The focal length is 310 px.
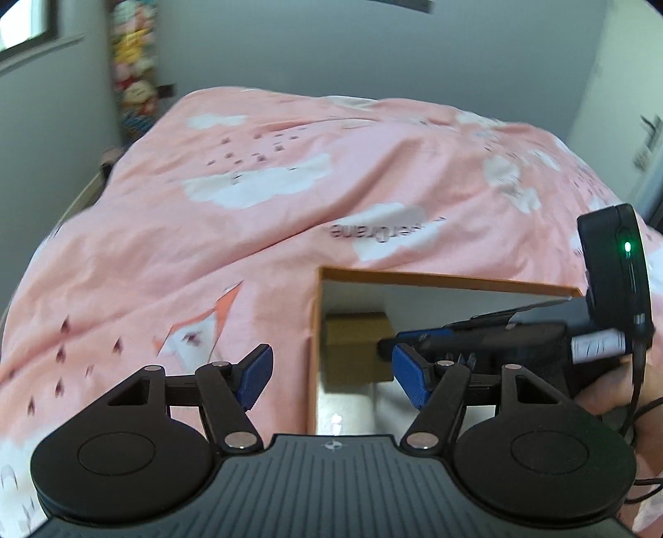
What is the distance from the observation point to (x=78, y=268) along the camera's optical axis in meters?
0.254

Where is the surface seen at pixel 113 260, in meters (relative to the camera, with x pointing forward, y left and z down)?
(0.275, 0.236, -0.020)

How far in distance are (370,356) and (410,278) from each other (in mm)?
76

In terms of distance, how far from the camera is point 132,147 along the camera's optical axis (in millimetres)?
482

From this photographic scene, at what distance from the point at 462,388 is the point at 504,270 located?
0.381 metres

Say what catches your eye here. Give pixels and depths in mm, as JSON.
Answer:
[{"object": "rumpled pink duvet", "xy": [257, 232], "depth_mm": 339}]

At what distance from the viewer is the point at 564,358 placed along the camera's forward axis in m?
0.119

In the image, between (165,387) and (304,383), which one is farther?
(304,383)

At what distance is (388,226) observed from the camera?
41.2 centimetres

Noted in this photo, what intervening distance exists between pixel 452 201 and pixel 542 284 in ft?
0.740

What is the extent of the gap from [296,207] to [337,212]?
0.184ft

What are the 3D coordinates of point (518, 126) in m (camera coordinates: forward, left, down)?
(0.942, -0.732, -0.601)

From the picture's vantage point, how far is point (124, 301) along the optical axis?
0.875 feet

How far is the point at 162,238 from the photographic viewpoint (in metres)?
0.302

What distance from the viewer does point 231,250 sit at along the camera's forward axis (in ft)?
1.055

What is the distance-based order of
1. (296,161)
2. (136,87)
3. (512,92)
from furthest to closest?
1. (512,92)
2. (136,87)
3. (296,161)

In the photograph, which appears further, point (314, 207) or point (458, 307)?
point (314, 207)

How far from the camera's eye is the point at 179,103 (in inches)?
24.01
